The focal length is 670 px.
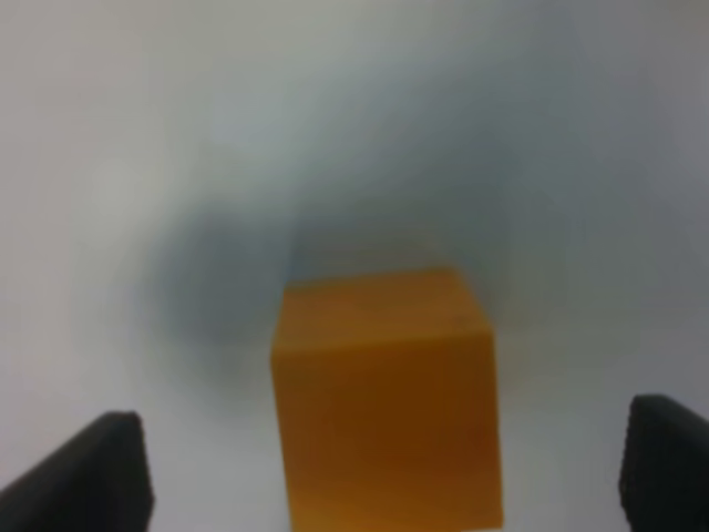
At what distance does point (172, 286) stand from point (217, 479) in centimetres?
5.0

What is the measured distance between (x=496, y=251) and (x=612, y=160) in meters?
0.033

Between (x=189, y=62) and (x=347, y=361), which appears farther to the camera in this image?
(x=189, y=62)

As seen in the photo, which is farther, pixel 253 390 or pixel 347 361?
pixel 253 390

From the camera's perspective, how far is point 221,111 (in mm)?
149

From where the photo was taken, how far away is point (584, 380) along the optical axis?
16.5cm

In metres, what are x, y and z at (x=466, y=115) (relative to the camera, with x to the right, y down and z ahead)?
(0.024, -0.034, 0.151)

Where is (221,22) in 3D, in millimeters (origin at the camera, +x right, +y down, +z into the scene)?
(-29, -52, 145)

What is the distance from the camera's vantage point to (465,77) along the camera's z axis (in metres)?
0.149

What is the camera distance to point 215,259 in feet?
0.511

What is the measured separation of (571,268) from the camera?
0.521ft

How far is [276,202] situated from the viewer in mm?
153

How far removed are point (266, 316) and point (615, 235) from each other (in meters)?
0.083

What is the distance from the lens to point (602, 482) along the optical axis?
17.1cm

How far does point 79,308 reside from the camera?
157 mm

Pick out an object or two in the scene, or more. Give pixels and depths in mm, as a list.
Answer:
- orange cube (384,399): 121 mm

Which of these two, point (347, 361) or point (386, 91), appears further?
point (386, 91)

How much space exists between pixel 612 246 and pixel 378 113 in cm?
6.2
